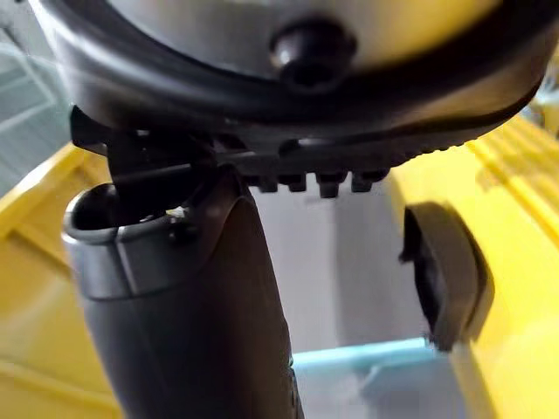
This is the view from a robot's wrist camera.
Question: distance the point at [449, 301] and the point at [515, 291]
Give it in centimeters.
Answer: 5 centimetres.

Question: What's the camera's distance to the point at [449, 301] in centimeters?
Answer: 20 centimetres.

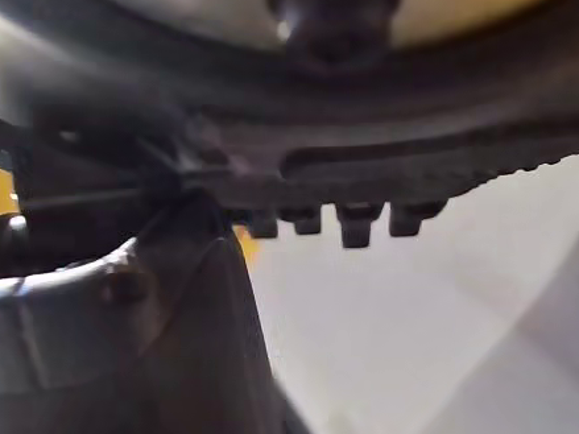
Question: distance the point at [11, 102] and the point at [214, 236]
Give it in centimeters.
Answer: 4 centimetres.

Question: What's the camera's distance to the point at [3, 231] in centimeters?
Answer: 7 centimetres.

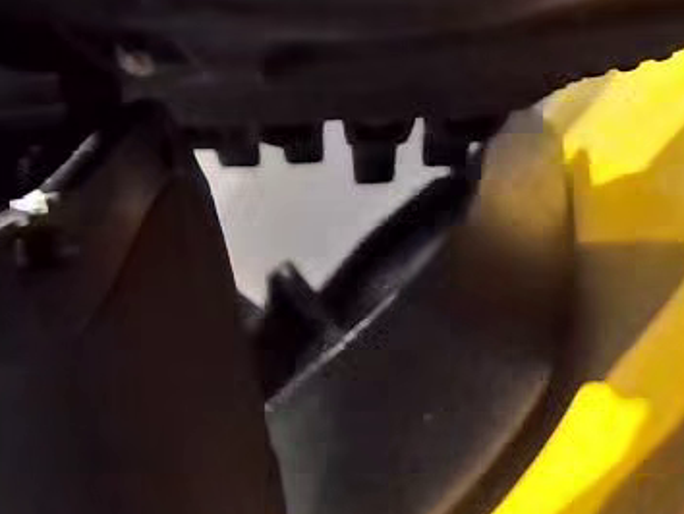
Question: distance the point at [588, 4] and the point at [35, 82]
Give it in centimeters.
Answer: 6 centimetres.

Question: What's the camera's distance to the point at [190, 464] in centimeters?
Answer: 7 centimetres.

